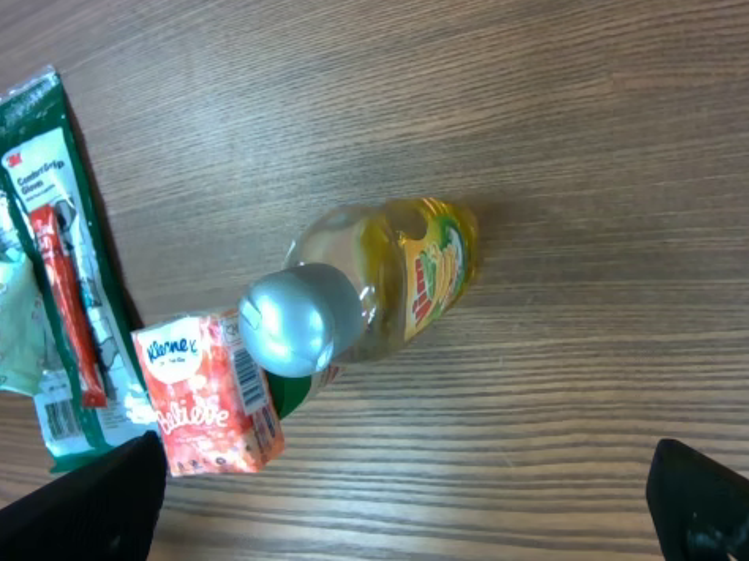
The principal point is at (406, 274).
Quick one: the yellow bottle relative to the gripper fingertips, in centimeters, axes x right, y down, z forward?

(-0.8, -3.9, 7.7)

From the gripper's fingertips, what is the position of the green packet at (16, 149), in centimeters? Axes: x right, y down, z forward.

(-29.0, -12.9, 28.4)

